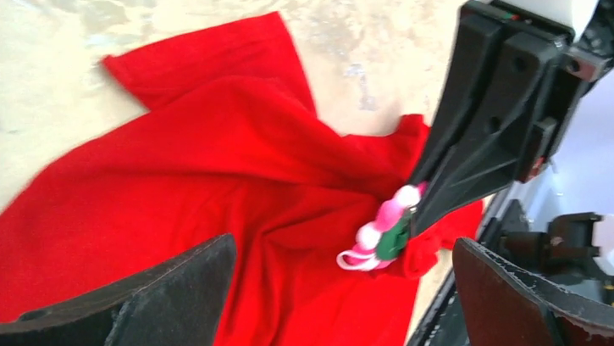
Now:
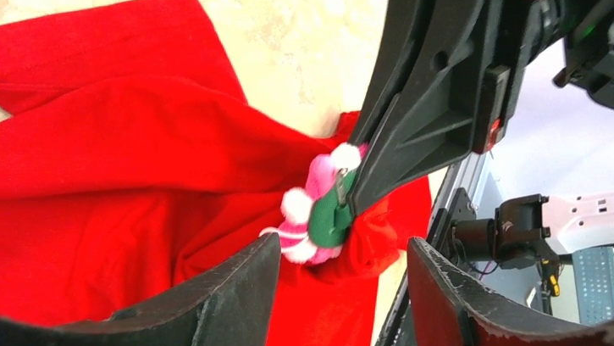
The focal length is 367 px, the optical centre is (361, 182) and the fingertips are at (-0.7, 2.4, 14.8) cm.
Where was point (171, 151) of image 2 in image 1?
[253, 144]
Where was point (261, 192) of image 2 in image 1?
[321, 187]
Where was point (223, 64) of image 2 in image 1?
[298, 72]
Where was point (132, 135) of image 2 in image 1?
[226, 129]
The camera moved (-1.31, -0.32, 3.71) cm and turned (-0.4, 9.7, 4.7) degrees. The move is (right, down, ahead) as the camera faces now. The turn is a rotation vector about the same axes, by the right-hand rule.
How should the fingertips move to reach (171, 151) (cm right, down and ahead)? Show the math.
Same point in image 1: (253, 144)
Lens distortion: small
Corrected for the turn = (253, 144) rotated by (0.4, -9.7, -4.7) degrees = (178, 151)
Shift in x = 178 - 171 = 7 px, too small to triangulate
Depth by eye ≈ 23.1 cm
Right of the camera = (x - centre x) * depth / focal length = (171 - 361) * 23.1 / 367 = -12.0 cm
Down from the camera = (y - centre y) * depth / focal length = (151 - 182) * 23.1 / 367 = -2.0 cm
Offset = (right, down, depth) - fingertips = (-12.0, -2.0, 23.1) - (-0.7, 2.4, 14.8) = (-11.3, -4.4, 8.3) cm
Between the fingers? no
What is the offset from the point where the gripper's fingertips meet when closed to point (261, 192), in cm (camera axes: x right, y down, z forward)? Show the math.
Same point in image 1: (321, 187)
Lens distortion: small
Corrected for the turn = (321, 187) rotated by (0.4, -9.7, -4.7) degrees = (257, 191)
Shift in x = 257 - 261 = -4 px, too small to triangulate
Depth by eye ≈ 24.1 cm
Right of the camera = (x - centre x) * depth / focal length = (261 - 361) * 24.1 / 367 = -6.6 cm
Down from the camera = (y - centre y) * depth / focal length = (192 - 182) * 24.1 / 367 = 0.7 cm
Offset = (right, down, depth) - fingertips = (-6.6, 0.7, 24.1) - (-0.7, 2.4, 14.8) = (-5.9, -1.7, 9.3) cm
Between the fingers? no
